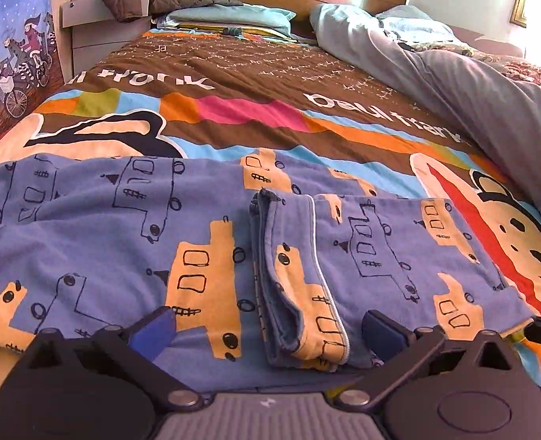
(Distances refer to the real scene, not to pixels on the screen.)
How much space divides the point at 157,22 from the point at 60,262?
1.361 m

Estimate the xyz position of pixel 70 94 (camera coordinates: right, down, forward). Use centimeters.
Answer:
(-29.2, -19.2, 32.9)

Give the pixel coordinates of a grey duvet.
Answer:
[502, 98]

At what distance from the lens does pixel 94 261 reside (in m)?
0.140

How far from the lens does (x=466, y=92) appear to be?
0.546 meters

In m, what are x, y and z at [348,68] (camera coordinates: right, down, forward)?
(0.260, -0.514, 0.869)

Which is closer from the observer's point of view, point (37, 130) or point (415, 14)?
point (37, 130)

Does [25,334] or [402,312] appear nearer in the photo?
[25,334]

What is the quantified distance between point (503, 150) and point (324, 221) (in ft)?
1.841

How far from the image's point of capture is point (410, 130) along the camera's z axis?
1.659ft

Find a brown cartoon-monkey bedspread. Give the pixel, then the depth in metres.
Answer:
[265,98], 0.434 metres

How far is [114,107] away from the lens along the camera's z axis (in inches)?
12.79

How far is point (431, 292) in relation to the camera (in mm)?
173

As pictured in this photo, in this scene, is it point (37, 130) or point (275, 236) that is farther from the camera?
point (37, 130)

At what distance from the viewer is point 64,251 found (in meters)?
0.134

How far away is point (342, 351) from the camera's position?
4.92 inches

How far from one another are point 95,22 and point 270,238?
143.4 centimetres

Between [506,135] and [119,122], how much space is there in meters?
0.692

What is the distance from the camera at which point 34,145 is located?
0.215 m
